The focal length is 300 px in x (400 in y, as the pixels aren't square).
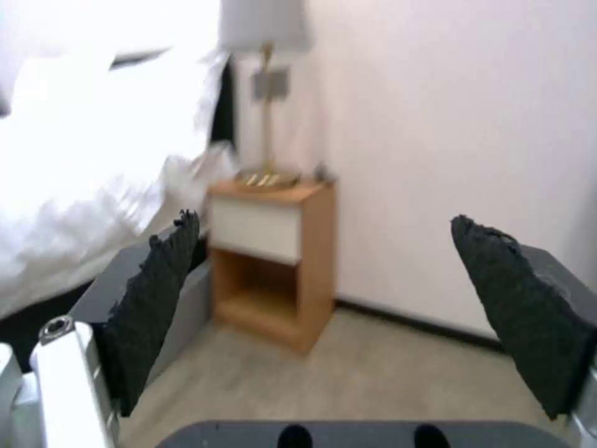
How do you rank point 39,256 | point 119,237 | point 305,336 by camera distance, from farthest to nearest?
point 305,336
point 119,237
point 39,256

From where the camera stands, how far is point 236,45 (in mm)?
977

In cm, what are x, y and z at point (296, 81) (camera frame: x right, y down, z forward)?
(-0.9, -44.4, 125.0)

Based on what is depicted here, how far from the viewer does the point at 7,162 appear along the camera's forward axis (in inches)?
26.61

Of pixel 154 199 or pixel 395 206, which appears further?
pixel 395 206

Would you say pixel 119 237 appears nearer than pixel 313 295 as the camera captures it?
Yes

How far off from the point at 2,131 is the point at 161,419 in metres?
0.854

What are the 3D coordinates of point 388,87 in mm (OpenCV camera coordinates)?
(321, -372, 1088)

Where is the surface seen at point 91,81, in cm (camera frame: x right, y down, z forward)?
(-105.1, -54.3, 151.7)

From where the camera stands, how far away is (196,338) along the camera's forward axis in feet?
3.763

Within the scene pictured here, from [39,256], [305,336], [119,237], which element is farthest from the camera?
[305,336]

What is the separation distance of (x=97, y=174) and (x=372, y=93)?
90.3 centimetres

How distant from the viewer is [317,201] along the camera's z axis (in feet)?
3.481

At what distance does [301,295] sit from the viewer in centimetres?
100.9

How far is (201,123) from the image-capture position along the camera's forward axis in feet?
3.992

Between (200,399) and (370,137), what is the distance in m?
0.892

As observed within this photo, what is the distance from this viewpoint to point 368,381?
970 mm

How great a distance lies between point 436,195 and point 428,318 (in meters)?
0.357

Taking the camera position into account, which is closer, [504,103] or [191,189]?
[504,103]

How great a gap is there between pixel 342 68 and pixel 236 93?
506 mm

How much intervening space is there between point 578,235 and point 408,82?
62.4 cm

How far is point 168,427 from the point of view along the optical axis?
0.838m

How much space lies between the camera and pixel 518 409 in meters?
0.876
